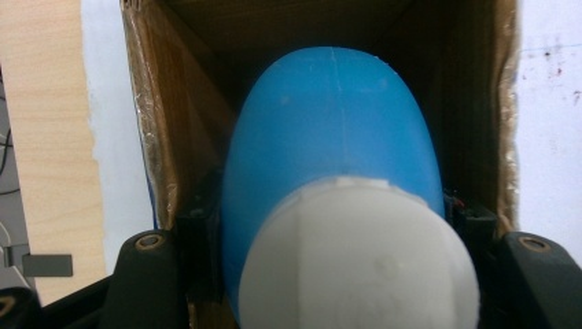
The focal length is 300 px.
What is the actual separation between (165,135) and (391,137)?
6.1 cm

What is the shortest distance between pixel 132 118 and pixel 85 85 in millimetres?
57

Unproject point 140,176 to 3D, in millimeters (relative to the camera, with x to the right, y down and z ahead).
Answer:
(-127, 9, 250)

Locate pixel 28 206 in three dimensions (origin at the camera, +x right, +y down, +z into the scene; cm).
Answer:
(-24.0, 3.8, 27.0)

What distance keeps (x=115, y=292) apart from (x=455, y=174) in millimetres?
87

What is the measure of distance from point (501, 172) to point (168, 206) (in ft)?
0.28

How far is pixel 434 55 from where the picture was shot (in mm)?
108

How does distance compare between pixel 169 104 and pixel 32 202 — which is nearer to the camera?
pixel 169 104

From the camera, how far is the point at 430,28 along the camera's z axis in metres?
0.11

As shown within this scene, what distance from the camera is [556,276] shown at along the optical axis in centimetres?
5.6

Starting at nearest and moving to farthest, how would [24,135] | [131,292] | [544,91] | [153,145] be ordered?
[131,292] → [153,145] → [544,91] → [24,135]

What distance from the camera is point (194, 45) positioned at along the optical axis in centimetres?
11.4

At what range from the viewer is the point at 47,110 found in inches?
10.24

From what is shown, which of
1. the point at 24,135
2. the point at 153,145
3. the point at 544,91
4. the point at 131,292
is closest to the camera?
the point at 131,292

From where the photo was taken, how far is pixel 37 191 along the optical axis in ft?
0.88

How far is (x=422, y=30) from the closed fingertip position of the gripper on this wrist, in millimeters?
73

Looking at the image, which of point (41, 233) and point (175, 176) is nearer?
point (175, 176)

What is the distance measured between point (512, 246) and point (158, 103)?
0.09 meters

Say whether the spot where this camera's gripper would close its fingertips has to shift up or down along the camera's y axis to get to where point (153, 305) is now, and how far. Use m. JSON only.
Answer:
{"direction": "down", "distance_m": 0.017}

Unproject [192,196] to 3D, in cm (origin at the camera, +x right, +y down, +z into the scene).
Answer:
(-2.6, 0.9, 8.0)

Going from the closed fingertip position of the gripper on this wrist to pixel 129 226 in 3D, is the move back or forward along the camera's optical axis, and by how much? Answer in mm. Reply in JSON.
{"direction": "forward", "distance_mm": 143}

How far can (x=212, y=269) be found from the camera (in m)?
0.07

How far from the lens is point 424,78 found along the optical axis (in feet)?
0.38

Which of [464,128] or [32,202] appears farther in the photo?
[32,202]

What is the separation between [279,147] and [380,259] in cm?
3.5

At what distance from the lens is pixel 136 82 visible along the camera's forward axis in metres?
0.08

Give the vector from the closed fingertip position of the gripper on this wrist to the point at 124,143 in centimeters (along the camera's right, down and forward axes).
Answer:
(-14.9, -2.6, 13.3)
